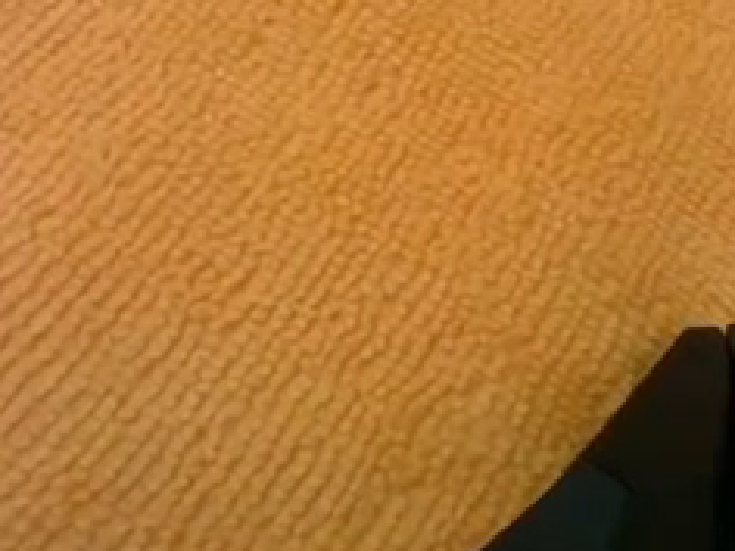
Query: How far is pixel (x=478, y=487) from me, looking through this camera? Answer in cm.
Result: ~10.4 cm
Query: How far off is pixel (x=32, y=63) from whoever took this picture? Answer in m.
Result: ~0.124 m
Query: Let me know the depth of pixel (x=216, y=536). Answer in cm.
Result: ~10.4 cm
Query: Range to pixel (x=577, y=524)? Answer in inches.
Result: ~2.5 in
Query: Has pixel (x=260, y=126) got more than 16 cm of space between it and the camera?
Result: no
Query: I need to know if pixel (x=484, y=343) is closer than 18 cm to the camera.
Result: yes
